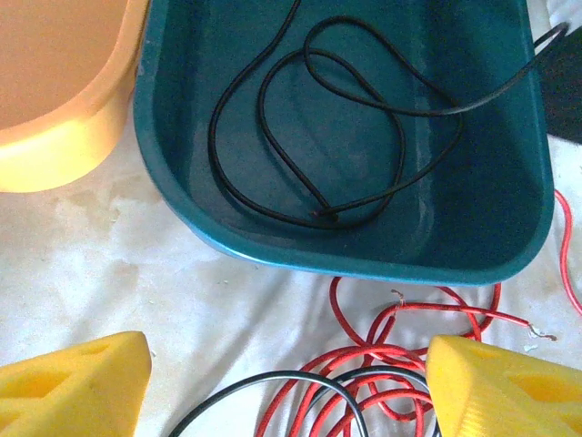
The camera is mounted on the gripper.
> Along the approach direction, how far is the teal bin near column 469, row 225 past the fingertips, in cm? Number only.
9.1
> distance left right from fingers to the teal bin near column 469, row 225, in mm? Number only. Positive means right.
91
